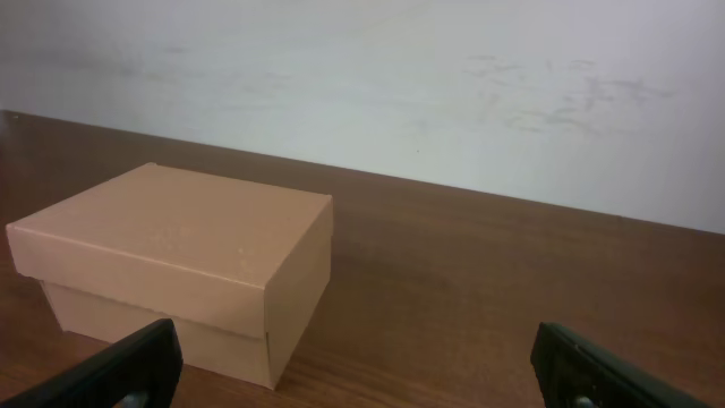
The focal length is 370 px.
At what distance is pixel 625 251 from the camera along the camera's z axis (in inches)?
18.57

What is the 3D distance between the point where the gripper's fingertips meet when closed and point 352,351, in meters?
0.230

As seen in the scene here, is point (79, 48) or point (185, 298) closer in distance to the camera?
point (185, 298)

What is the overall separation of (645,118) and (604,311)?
30.5 centimetres

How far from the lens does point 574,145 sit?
21.48 inches

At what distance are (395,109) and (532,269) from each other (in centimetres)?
31.9

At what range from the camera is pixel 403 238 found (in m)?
0.464

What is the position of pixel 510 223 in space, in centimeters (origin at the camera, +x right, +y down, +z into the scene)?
(21.2, 3.0, 51.6)

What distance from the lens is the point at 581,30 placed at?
1.585ft

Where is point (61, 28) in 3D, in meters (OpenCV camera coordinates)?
(-0.578, -0.337, 0.707)

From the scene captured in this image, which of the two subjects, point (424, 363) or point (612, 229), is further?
point (612, 229)

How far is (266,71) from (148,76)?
255 millimetres

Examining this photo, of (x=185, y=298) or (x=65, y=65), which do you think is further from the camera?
(x=65, y=65)

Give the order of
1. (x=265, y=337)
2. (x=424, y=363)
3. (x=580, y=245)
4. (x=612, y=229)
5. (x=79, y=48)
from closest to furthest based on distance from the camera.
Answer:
(x=265, y=337) < (x=424, y=363) < (x=580, y=245) < (x=612, y=229) < (x=79, y=48)

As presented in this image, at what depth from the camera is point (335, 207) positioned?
0.524m

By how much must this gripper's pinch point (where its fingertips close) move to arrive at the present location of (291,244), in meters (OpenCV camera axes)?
(-0.048, -0.005, 0.169)

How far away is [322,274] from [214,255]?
127 mm

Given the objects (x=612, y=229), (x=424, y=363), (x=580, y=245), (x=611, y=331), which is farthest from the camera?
(x=612, y=229)

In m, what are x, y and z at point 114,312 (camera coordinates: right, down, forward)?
(-0.184, 0.083, 0.275)

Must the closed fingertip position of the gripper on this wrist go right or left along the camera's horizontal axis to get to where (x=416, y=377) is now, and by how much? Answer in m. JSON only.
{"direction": "right", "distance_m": 0.045}

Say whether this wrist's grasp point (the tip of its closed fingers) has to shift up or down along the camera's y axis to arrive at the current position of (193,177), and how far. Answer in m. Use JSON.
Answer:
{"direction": "up", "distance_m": 0.059}

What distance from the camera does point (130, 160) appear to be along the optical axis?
63.1 cm

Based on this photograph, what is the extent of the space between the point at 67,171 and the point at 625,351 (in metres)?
0.764

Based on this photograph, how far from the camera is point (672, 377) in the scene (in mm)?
303

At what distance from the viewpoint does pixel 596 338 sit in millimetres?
335

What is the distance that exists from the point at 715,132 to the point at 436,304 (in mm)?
467

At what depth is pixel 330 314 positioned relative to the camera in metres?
0.342
